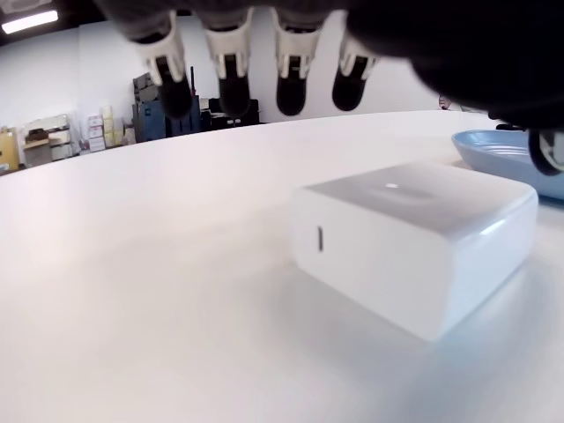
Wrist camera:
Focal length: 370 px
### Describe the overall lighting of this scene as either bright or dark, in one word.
Bright

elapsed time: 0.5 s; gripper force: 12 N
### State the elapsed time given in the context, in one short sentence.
The elapsed time is 0.5 s.

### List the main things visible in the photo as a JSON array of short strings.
["robot fingers with black tips", "white box-shaped object", "blue dish", "white tabletop", "stacked boxes in the background", "ceiling light"]

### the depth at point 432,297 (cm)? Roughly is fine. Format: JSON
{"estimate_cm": 8}

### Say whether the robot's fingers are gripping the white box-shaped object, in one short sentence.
No, the fingers are not gripping it.

